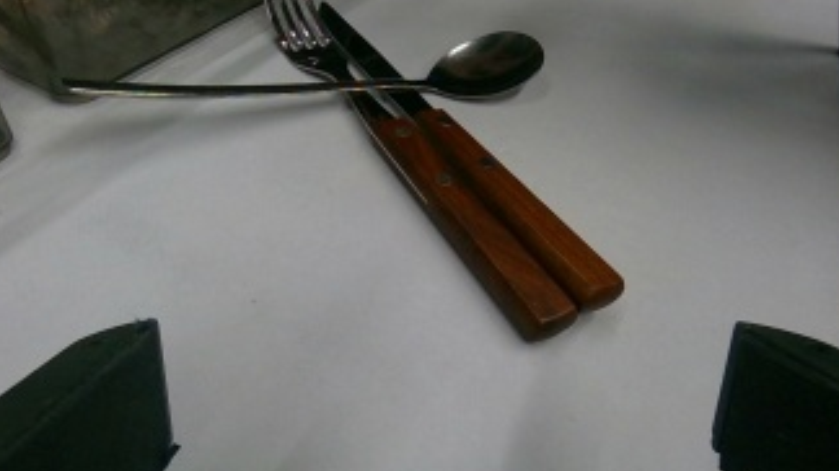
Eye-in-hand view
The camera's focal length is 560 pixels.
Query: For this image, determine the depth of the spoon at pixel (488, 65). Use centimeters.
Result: Around 23.0 cm
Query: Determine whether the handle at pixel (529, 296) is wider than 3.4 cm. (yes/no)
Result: No
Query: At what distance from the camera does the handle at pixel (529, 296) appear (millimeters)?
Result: Around 154 mm
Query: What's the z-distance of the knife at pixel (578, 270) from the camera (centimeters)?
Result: Around 15.7 cm
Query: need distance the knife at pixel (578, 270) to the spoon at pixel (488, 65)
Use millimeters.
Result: Around 115 mm
